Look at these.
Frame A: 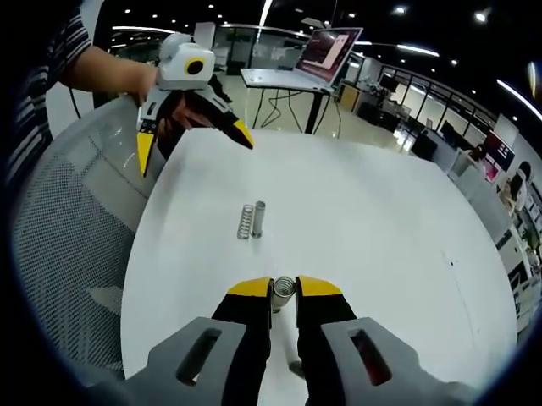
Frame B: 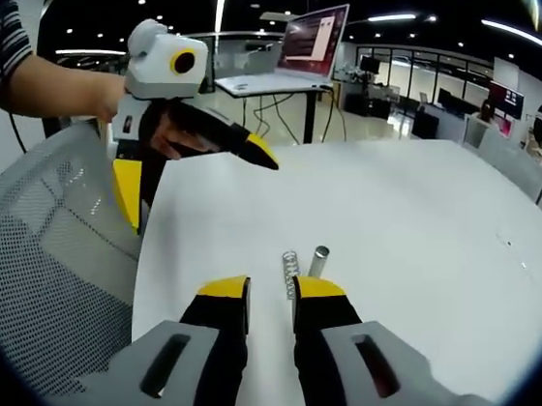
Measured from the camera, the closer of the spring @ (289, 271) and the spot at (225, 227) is the spring @ (289, 271).
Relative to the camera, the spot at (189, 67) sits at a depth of 0.15 m.
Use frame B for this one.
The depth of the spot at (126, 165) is 0.11 m.
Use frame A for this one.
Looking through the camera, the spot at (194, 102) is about 0.22 m away.
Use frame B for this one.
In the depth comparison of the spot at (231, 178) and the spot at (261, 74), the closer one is the spot at (231, 178).
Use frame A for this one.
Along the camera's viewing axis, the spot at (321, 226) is 0.27 m out.
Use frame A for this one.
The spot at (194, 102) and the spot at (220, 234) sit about 0.20 m from each other.
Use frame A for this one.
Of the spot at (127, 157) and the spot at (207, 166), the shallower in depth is the spot at (127, 157).
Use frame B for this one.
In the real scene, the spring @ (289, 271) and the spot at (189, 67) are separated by 0.22 m, point to point.
